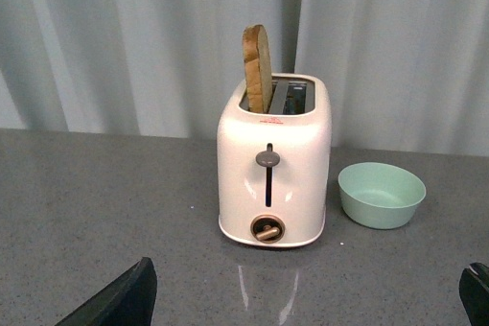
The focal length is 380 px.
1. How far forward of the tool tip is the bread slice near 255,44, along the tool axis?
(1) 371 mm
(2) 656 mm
(1) 371 mm
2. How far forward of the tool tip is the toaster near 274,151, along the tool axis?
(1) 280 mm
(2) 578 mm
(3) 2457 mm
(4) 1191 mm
(1) 280 mm
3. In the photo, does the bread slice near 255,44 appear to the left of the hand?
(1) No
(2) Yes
(2) Yes
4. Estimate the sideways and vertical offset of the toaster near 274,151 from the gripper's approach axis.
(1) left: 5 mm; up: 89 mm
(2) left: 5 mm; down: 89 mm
(2) left: 5 mm; down: 89 mm
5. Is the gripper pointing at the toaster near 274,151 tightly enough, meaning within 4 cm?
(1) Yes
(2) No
(2) No
